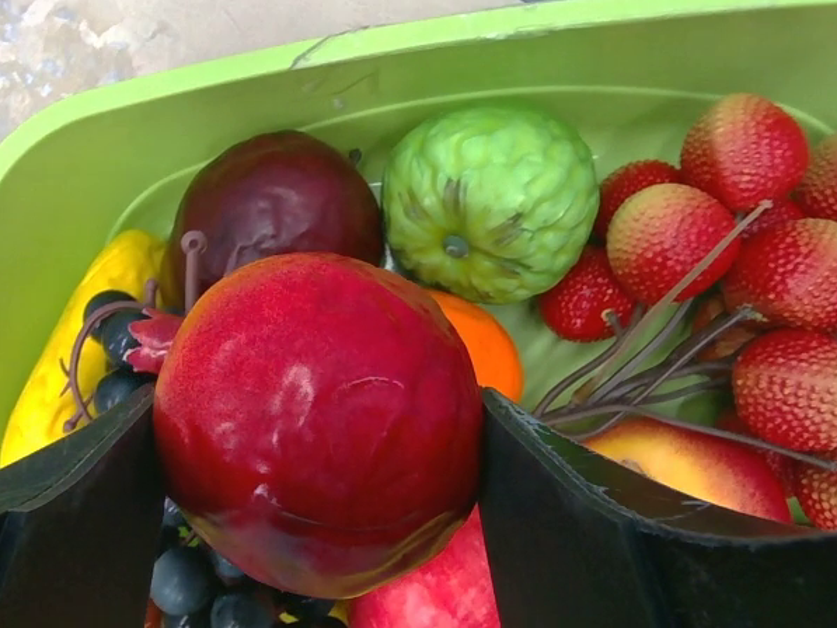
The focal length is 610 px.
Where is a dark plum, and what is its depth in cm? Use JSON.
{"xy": [275, 201], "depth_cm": 19.7}
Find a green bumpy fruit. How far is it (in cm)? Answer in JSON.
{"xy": [490, 201], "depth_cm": 18.6}
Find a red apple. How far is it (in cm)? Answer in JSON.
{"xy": [317, 418], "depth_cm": 10.6}
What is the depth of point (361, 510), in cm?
10.7
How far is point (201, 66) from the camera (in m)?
0.189
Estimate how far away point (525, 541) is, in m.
0.108
